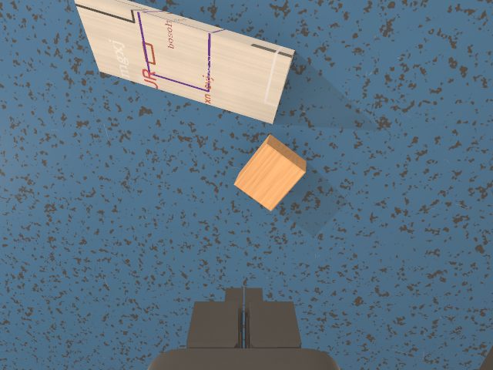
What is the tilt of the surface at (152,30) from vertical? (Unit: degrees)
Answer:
51
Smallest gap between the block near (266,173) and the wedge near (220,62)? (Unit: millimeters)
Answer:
9
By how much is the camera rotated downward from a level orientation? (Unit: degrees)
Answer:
64
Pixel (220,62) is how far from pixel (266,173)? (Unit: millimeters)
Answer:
94
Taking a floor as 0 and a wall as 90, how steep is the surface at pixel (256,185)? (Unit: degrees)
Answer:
0
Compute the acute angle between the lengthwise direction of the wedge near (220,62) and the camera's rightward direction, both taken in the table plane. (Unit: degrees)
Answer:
15
